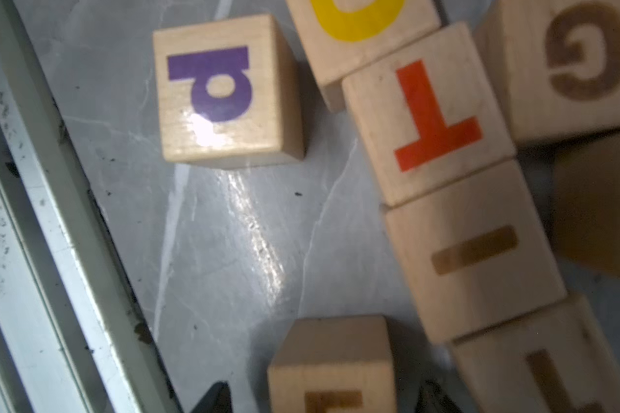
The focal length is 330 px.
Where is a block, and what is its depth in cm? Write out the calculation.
Position in the image: (330, 372)
Edges: (271, 411), (395, 402)
Span in pixels = sqrt((395 - 271)**2 + (411 - 402)**2) = 124 px
Physical span ~ 2.9 cm
Distance from the camera = focal length * physical span / span in pixels = 330 * 2.9 / 124 = 7.7 cm
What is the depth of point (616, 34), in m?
0.07
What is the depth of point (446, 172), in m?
0.07
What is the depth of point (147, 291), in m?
0.11
